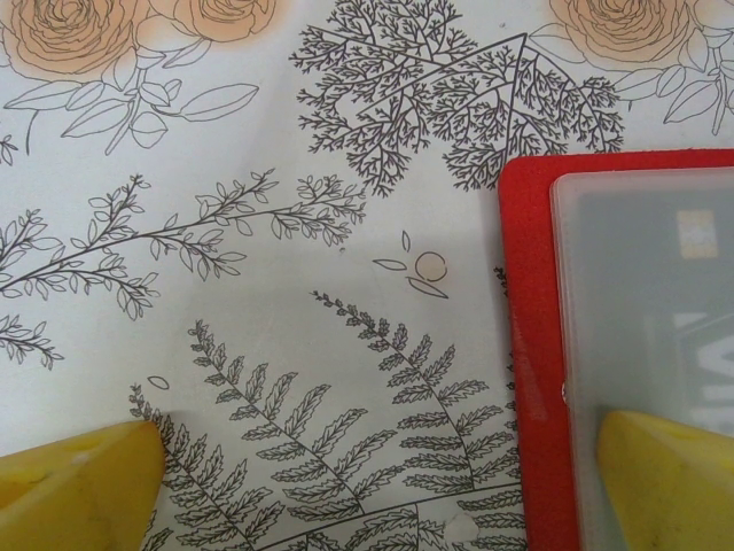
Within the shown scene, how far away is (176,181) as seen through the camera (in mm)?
110

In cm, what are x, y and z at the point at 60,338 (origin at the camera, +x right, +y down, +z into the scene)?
(-7.3, 1.4, 10.3)

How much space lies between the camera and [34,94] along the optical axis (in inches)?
4.49

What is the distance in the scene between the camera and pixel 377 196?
109 millimetres

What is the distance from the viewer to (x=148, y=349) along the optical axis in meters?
0.103

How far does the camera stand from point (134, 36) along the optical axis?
0.384 feet

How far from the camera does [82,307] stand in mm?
104

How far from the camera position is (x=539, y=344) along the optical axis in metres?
0.100

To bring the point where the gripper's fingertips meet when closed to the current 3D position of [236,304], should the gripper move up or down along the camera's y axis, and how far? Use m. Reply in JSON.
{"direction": "up", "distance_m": 0.028}

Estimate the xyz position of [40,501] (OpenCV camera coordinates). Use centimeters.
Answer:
(-4.7, 3.2, 6.3)

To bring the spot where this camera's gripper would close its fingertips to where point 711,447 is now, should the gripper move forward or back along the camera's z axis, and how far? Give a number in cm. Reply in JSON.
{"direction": "back", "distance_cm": 2.0}

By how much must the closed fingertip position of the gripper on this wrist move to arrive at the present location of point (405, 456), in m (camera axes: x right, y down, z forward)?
(0.006, 0.006, 0.005)

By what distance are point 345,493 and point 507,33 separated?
0.121m

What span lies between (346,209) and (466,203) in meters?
0.029

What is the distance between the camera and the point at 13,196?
0.109 m

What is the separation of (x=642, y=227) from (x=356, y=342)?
2.80 inches

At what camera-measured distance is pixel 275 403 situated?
101 mm

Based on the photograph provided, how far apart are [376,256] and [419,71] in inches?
1.98

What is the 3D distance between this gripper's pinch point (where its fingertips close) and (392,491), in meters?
0.014

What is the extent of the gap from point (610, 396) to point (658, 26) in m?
0.098

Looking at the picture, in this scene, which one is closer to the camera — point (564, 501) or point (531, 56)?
point (564, 501)

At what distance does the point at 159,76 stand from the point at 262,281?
61mm

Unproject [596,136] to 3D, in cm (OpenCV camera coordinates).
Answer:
(5.7, -3.5, 11.2)
